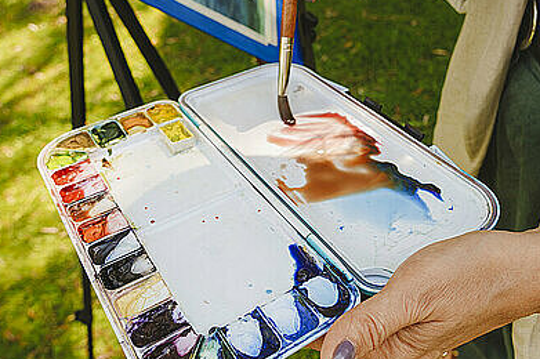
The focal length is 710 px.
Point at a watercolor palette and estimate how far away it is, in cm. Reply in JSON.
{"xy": [245, 222], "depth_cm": 44.9}
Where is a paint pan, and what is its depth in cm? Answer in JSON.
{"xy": [141, 297], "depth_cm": 40.6}
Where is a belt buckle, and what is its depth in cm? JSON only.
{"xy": [532, 26], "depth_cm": 49.3}
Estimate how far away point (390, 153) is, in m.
0.485
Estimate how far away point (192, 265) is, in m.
0.427
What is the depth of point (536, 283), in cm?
36.8
